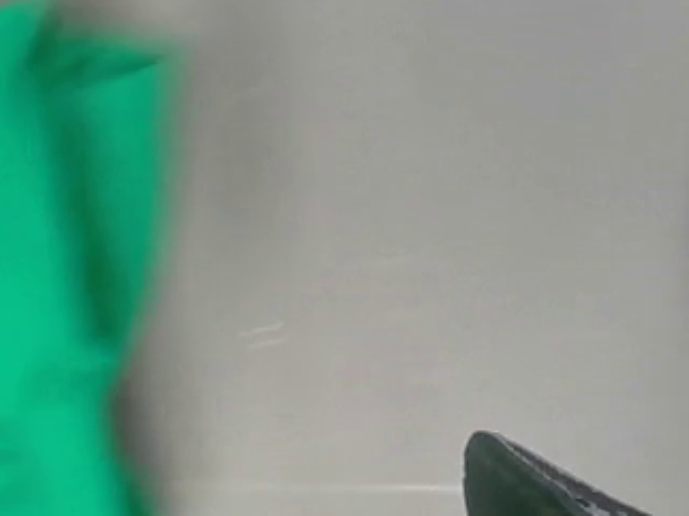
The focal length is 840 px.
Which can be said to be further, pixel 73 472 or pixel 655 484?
pixel 655 484

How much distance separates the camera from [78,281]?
27.0 cm

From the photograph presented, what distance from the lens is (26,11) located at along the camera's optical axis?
0.848 feet

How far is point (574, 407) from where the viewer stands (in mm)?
315

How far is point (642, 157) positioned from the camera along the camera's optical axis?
30.5cm

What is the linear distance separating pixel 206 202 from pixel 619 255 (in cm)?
14.6

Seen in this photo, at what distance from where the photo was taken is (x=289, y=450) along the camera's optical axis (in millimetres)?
311

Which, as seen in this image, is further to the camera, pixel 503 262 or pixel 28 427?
pixel 503 262

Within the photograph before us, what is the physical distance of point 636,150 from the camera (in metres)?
0.305

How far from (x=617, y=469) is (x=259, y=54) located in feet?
0.652

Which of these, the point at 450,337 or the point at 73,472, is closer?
the point at 73,472

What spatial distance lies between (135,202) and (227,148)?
0.123ft

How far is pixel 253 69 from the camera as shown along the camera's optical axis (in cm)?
29.2

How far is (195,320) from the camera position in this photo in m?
0.302

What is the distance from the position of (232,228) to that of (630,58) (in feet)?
0.477

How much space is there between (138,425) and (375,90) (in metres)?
0.148

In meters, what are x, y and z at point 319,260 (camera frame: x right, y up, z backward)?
(-0.009, -0.001, -0.302)

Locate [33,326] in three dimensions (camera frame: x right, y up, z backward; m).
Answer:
(-0.103, -0.022, -0.268)

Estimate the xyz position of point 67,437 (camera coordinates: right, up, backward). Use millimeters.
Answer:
(-95, -61, -273)

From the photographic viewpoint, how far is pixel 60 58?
27.4 cm

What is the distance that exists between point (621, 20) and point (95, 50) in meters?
0.177
